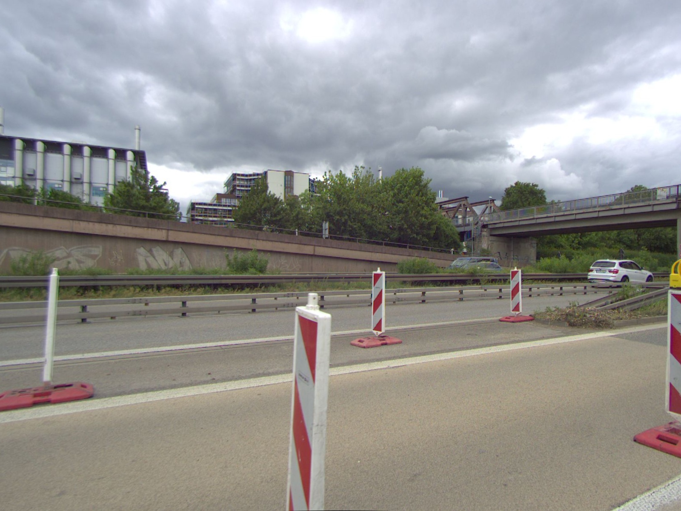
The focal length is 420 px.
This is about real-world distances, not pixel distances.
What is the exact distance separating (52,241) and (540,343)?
25.0m

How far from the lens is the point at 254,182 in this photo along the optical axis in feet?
138

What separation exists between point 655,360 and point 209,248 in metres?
25.0

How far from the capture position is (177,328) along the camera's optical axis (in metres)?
8.50

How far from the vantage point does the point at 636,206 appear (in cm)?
3884

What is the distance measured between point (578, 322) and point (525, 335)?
2.32 meters

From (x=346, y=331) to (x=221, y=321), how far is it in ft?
9.53

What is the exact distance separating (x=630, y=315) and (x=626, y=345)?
3.40 meters

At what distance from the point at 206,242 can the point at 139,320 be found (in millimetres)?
18387

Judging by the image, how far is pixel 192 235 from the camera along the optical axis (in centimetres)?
2645

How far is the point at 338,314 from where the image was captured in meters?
11.0

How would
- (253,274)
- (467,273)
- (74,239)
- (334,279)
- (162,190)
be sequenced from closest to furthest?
(253,274) < (334,279) < (467,273) < (74,239) < (162,190)

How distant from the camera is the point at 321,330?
8.50m

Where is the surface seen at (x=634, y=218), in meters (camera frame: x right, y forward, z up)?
(29.97, 42.62, 3.62)

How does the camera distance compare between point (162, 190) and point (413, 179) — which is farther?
point (413, 179)

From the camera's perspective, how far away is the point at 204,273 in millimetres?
15277

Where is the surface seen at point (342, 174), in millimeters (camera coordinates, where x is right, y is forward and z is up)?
(226, 52378, 9724)

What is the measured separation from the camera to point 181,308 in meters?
10.5

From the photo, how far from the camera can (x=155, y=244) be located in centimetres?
2573

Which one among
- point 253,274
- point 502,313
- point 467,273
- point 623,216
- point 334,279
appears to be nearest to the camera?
point 502,313

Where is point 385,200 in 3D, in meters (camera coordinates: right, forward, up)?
(5.49, 50.89, 6.37)

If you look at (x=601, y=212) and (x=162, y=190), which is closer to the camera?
(x=162, y=190)

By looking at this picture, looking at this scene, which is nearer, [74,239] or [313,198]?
[74,239]
